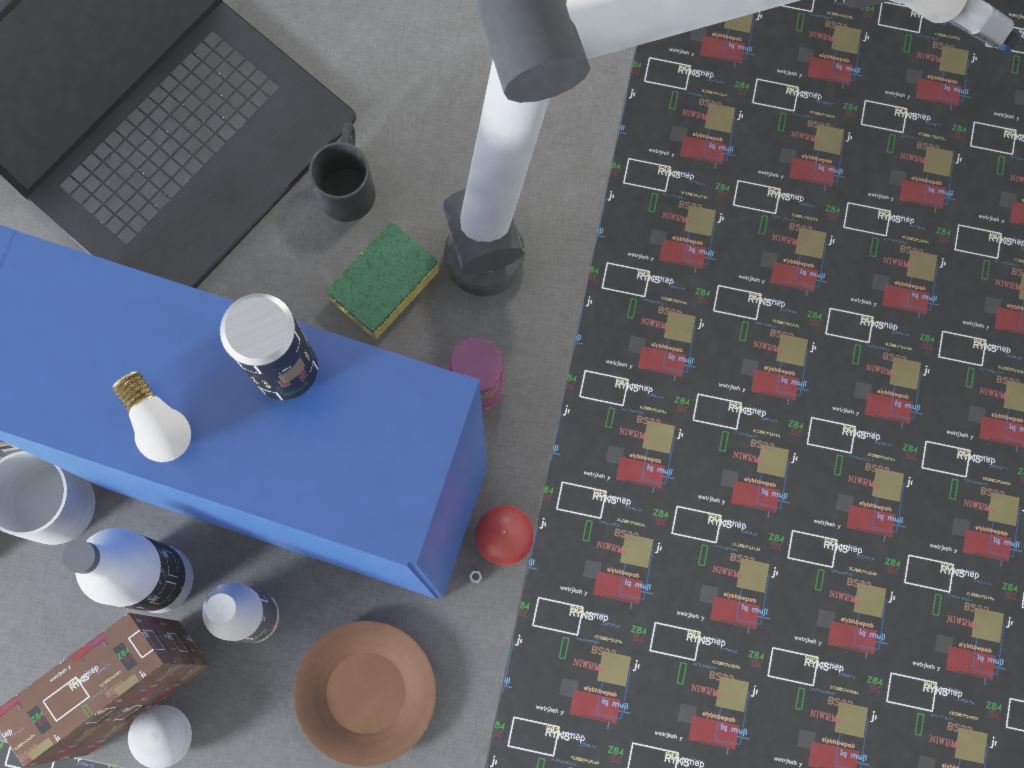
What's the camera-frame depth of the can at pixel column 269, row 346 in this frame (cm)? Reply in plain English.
97 centimeters or so.
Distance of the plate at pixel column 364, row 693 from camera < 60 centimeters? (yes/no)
no
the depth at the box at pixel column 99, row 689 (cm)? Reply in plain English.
132 centimeters from the camera.
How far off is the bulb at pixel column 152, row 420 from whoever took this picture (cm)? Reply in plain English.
106 centimeters or so.
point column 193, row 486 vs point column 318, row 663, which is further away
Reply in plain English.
Point column 318, row 663 is further away.
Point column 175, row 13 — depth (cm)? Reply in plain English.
About 164 centimeters from the camera.
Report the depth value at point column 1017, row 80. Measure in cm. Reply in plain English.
Point column 1017, row 80 sits about 251 centimeters away.
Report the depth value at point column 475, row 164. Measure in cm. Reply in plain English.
132 centimeters from the camera.
